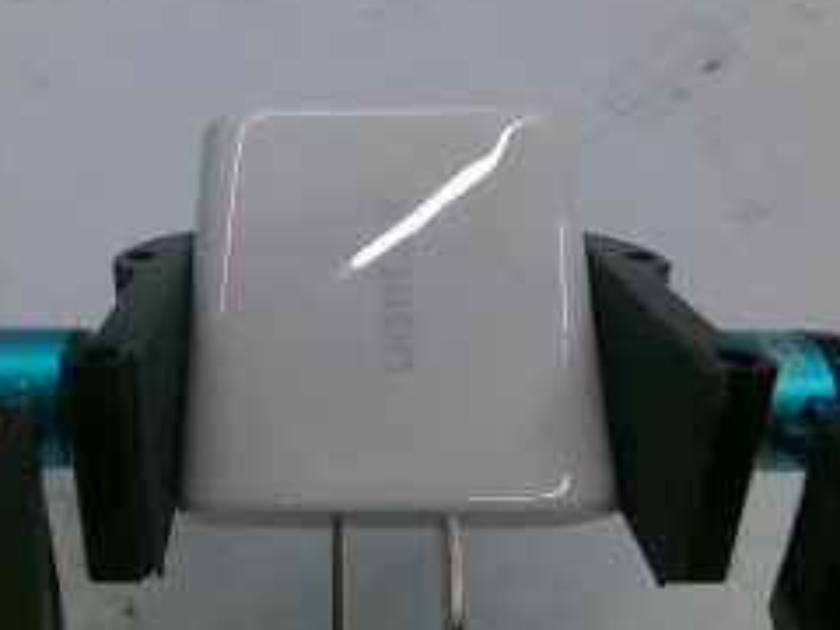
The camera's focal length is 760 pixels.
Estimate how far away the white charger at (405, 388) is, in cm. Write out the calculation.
Actual span ≈ 4.6 cm
Endpoints: (190, 388), (600, 388)
Apparent span = 600 − 190 = 410 px
Depth = focal length × actual span / apparent span = 760 × 4.6 / 410 = 8.5 cm
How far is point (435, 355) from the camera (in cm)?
8.4
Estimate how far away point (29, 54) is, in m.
0.181
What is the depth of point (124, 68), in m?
0.178
